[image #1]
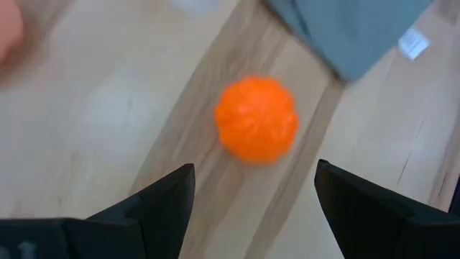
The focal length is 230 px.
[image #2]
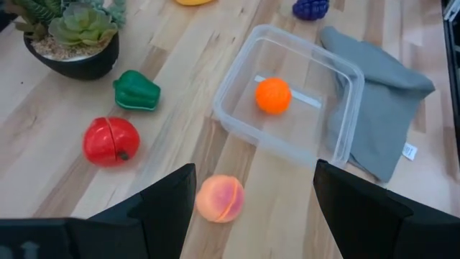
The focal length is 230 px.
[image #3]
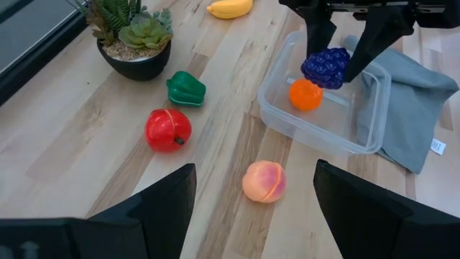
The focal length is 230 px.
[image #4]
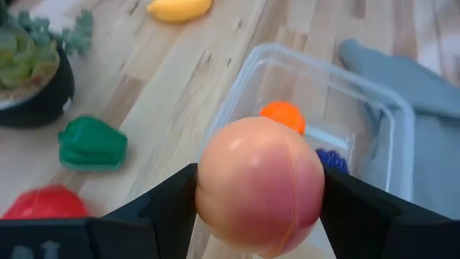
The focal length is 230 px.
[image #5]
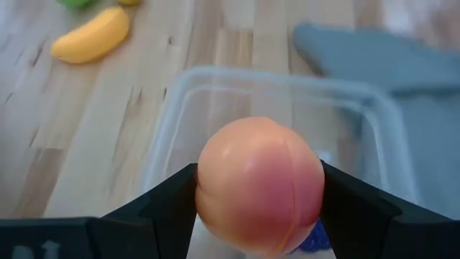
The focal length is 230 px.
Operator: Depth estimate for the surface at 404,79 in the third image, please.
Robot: roughly 39.5 cm
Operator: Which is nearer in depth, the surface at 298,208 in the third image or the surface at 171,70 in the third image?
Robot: the surface at 298,208 in the third image
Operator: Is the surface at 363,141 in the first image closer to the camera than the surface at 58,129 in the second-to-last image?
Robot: yes
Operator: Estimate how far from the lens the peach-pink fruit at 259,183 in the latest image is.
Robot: roughly 7.5 cm
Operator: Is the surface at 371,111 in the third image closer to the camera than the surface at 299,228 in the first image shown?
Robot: no
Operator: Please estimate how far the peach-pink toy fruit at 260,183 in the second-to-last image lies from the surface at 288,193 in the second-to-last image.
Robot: roughly 1.0 cm
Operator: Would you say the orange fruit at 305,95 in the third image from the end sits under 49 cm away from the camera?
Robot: yes
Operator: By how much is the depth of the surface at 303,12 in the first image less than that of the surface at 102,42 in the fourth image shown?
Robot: 13.0 cm
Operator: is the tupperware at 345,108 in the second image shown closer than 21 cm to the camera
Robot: no
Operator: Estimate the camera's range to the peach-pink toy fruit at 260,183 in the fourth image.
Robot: roughly 7.6 cm
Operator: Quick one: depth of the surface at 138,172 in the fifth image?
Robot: roughly 21.5 cm
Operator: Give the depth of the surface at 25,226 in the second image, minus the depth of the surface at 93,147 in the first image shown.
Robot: -10.6 cm
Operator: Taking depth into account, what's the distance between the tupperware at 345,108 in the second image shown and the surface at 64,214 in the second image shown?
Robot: roughly 36.7 cm
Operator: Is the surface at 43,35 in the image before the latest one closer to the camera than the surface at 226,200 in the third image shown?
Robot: yes
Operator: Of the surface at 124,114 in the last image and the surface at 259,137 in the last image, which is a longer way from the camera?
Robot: the surface at 124,114 in the last image
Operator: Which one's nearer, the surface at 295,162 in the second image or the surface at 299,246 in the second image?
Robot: the surface at 299,246 in the second image
